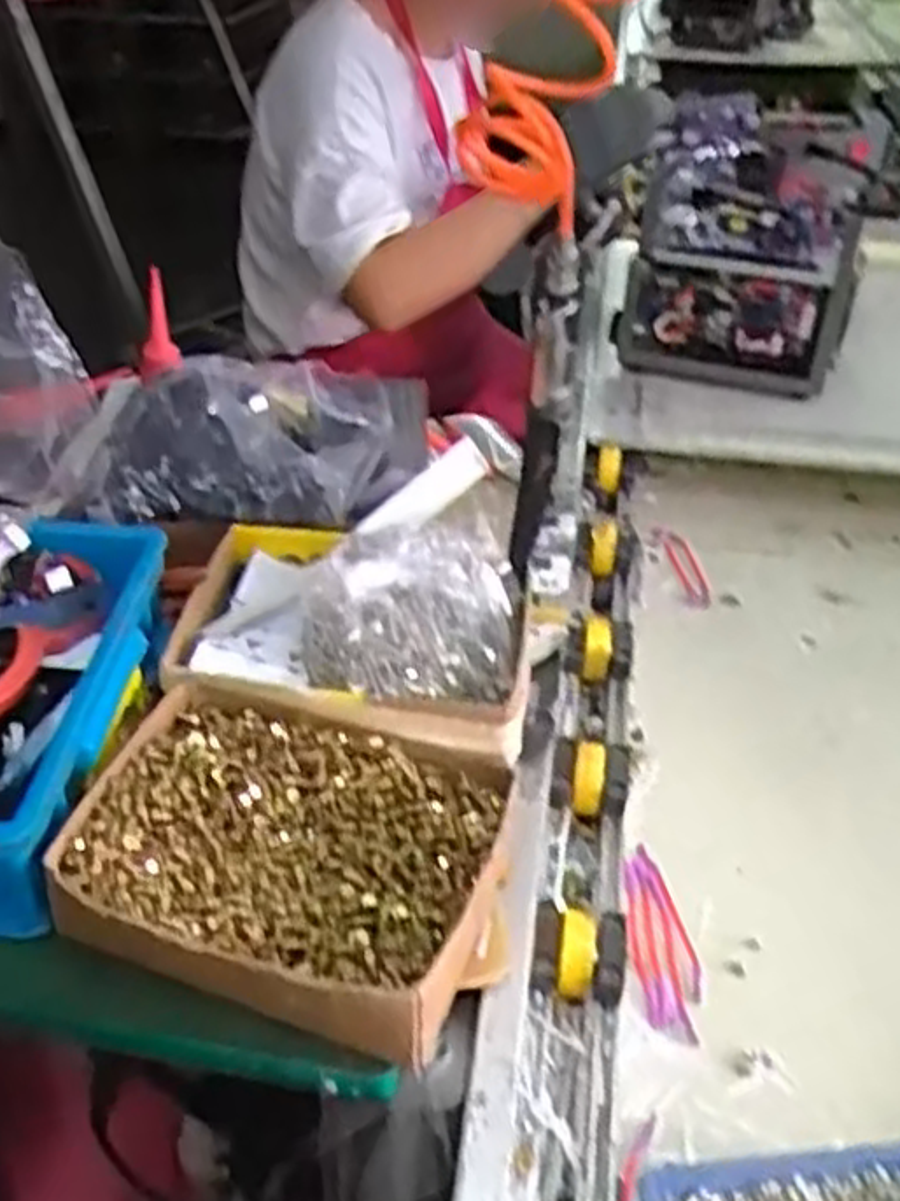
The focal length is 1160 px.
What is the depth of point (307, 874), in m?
0.594
